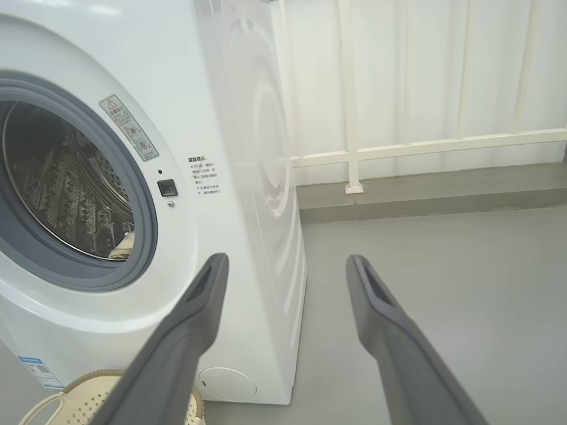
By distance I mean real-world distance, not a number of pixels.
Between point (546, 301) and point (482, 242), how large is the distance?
0.285 meters

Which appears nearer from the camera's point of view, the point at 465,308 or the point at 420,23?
the point at 465,308

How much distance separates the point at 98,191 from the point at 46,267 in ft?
1.105

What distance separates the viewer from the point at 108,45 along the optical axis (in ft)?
1.022

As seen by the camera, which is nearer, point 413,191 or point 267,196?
point 267,196

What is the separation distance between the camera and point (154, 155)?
37.6cm

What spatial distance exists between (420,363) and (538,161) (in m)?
1.645

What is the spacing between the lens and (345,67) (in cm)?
115.7

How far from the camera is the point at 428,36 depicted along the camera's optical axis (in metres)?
1.117

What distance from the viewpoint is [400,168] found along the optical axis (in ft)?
4.579

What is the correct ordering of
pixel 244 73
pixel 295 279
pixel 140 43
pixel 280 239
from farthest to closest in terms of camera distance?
1. pixel 295 279
2. pixel 280 239
3. pixel 244 73
4. pixel 140 43

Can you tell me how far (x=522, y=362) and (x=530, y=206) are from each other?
0.755m

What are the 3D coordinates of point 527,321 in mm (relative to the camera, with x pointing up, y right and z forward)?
(-249, 559, 660)

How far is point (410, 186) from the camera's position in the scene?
128.8 cm

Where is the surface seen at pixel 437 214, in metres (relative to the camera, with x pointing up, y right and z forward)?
(-0.010, 0.597, 1.175)

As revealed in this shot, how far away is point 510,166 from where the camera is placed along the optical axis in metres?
1.306

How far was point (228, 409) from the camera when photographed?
22.50 inches

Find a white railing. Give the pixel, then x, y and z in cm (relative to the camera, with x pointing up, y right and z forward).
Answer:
[467, 141], at (27.6, 71.5, 119.2)
